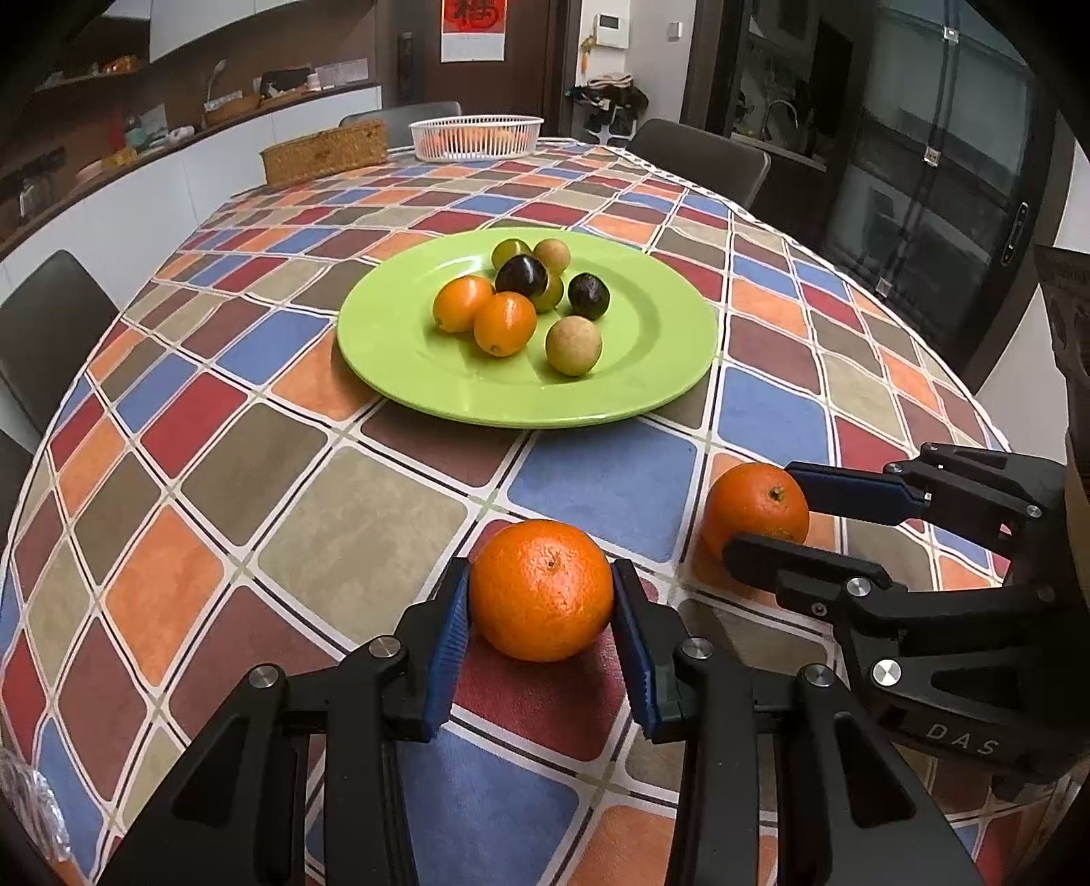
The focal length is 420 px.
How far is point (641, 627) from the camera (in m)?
0.09
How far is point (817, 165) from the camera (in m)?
1.63
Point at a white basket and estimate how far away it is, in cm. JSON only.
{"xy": [475, 137], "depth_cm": 56.4}
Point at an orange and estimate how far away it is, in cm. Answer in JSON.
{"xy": [541, 589], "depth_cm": 9.7}
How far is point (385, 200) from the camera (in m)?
0.42
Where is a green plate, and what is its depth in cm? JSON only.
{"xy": [633, 381], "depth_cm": 18.5}
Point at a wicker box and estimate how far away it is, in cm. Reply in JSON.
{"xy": [323, 154], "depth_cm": 54.9}
